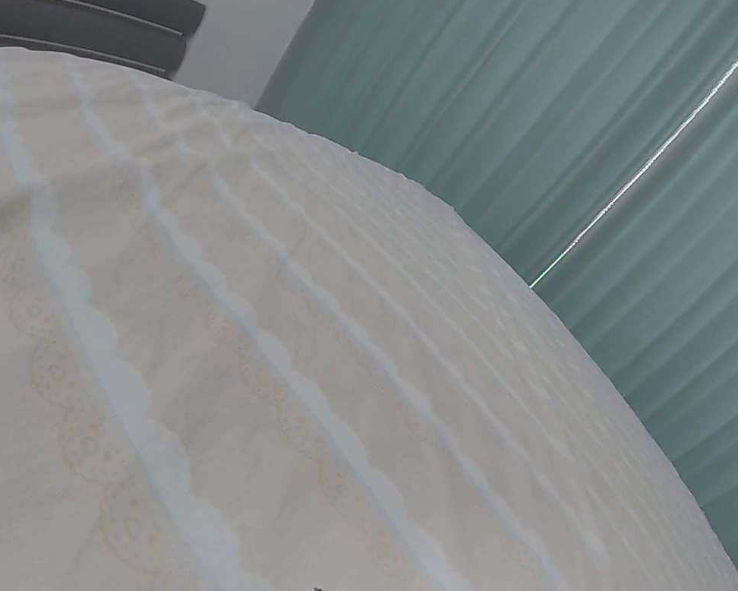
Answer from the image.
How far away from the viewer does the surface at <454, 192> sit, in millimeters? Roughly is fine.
1531mm
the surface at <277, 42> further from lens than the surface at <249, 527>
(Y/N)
Y
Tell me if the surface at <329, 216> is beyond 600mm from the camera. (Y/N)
N
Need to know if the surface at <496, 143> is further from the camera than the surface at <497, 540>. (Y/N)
Y
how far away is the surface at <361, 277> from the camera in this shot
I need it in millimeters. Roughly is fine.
318mm
